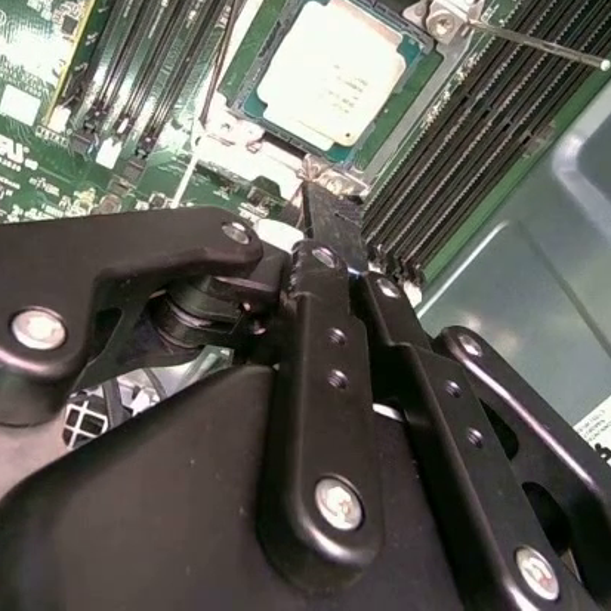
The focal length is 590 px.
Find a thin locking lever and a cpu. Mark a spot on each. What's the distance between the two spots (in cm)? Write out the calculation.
Thin locking lever: pixel (537, 45), depth ≈ 16.0 cm
Cpu: pixel (333, 77), depth ≈ 20.6 cm
Offset across the image ≈ 5.2 cm
Depth offset = 20.6 − 16.0 = 4.6 cm
Straight-line distance = √(offset across the image² + depth offset²) = √(5.2² + 4.6²) = 6.9 cm
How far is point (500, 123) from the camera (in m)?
0.219
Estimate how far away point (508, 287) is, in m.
0.220
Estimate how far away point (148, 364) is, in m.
0.106
